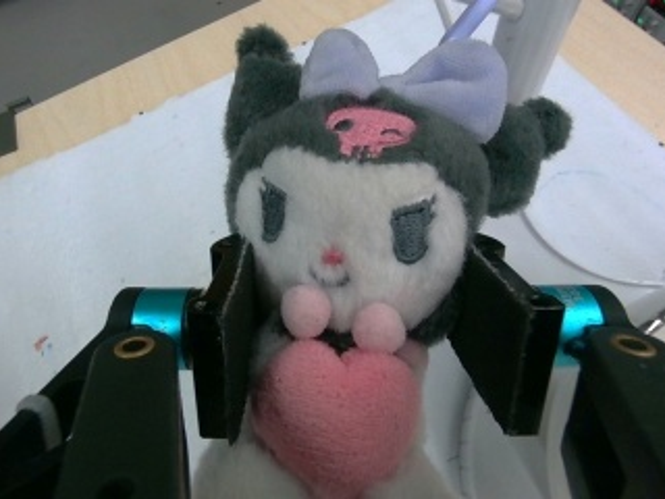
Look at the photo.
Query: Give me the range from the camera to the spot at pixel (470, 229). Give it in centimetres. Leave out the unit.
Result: 8.9
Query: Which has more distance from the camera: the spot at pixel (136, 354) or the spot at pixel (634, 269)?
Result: spot at pixel (634, 269)
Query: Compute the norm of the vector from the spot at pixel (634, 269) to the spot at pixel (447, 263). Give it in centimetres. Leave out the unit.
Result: 17.6
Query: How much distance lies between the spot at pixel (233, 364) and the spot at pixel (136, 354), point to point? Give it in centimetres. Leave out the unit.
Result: 1.8
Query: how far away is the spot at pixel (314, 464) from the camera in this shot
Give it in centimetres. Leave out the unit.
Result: 7.6
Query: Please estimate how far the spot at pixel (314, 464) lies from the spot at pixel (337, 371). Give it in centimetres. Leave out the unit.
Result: 1.6
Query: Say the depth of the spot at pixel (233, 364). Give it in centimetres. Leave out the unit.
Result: 7.6
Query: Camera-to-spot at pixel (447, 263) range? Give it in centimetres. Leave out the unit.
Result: 8.7
